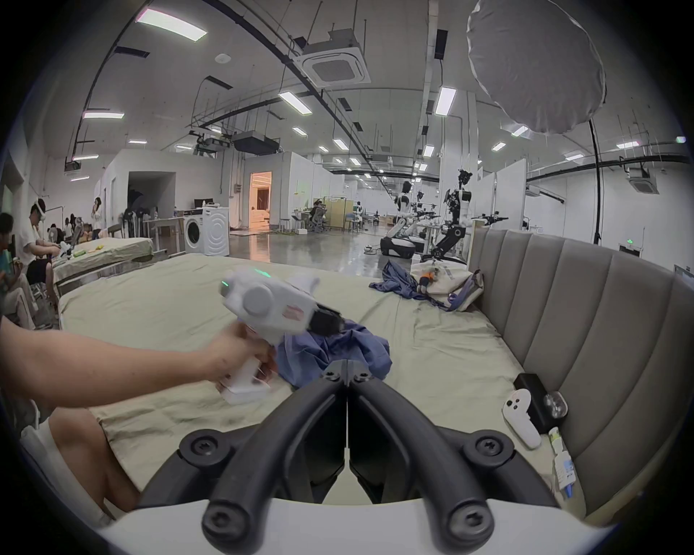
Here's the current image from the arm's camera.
Please report the distance between the lens and pixel (214, 392). [centimetres] Use a full sentence. The z-distance from the camera to pixel (214, 392) is 29.5 cm.
Of pixel (526, 262) and pixel (493, 236), which has the smaller depth? Use a full sentence. In the depth comparison of pixel (526, 262) and pixel (493, 236), the closer one is pixel (526, 262).
Range to pixel (414, 244), in centimetres? Use a full sentence. From the lens, pixel (414, 244) is about 405.5 cm away.
Range to pixel (467, 333), in centimetres? Use a full sentence. In camera coordinates, pixel (467, 333) has a depth of 56.4 cm.
Tell me if pixel (494, 294) is beyond 100 cm from the camera. Yes or no? no
